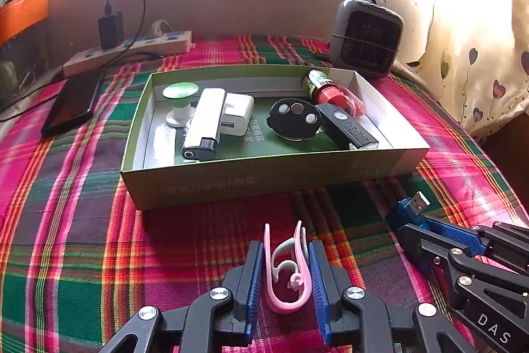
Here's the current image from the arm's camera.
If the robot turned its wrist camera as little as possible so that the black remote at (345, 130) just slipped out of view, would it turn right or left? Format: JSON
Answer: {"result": "left"}
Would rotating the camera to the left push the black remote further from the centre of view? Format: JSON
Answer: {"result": "yes"}
